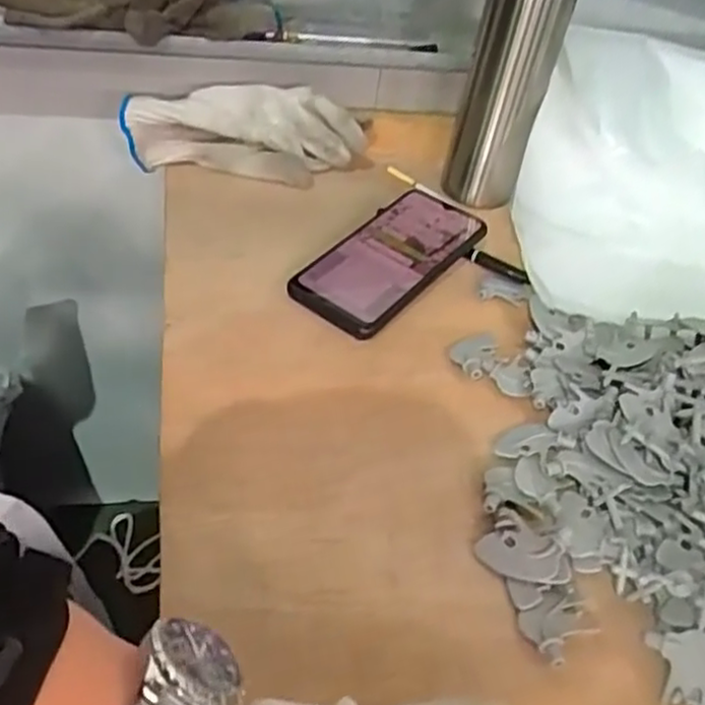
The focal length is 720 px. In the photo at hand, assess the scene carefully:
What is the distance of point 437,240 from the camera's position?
570 millimetres

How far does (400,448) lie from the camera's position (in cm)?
43.7

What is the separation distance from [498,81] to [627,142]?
12.6cm

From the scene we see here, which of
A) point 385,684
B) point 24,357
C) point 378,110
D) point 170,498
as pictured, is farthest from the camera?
point 24,357

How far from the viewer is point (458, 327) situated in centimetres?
52.4

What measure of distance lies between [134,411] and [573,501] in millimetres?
643

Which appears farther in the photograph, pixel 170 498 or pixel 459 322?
pixel 459 322

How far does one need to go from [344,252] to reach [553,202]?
0.186m

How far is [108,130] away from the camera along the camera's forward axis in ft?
2.167

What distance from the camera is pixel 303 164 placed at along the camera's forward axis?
64.5cm

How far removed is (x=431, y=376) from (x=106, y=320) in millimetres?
466

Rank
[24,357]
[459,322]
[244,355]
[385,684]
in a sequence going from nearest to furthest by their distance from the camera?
[385,684]
[244,355]
[459,322]
[24,357]

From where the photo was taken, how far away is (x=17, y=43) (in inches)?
22.64

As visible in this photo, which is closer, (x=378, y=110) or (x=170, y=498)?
(x=170, y=498)

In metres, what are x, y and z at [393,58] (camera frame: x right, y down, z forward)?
(0.038, -0.269, 0.660)

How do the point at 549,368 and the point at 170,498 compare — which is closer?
the point at 170,498

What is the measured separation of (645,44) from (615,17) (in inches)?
2.67

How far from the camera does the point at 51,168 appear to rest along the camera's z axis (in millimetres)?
674

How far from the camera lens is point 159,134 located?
611 mm

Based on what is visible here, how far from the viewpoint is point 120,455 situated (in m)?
0.970

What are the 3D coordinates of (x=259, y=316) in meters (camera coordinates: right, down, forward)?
(-0.065, -0.025, 0.502)

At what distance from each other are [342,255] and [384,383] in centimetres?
11.8

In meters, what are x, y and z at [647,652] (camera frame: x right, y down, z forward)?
(0.147, 0.150, 0.360)
